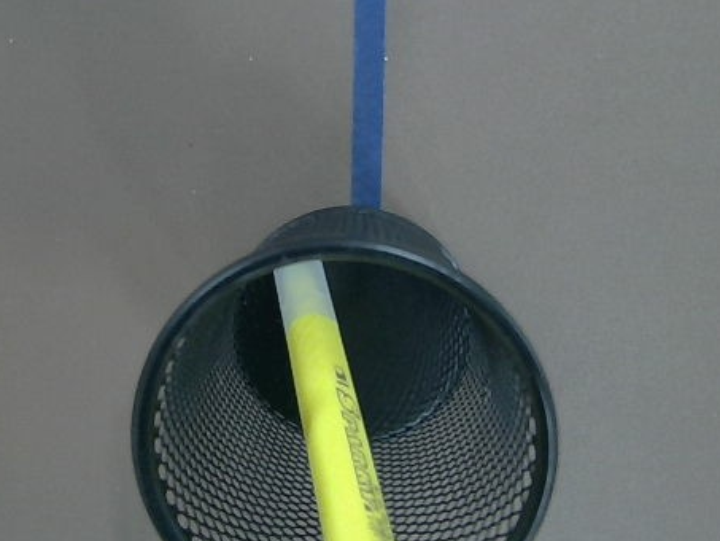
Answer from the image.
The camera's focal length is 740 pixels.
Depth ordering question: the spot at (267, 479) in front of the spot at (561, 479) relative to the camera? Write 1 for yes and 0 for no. 1
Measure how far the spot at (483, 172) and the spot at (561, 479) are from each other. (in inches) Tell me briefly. roughly 4.3 in
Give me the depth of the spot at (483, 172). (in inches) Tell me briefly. Roughly 9.6 in.
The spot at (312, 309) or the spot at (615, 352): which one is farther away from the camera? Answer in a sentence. The spot at (615, 352) is further away.
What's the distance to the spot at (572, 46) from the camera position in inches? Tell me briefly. 9.3 in from the camera.
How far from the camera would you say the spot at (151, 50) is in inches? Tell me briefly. 9.2 in, roughly.
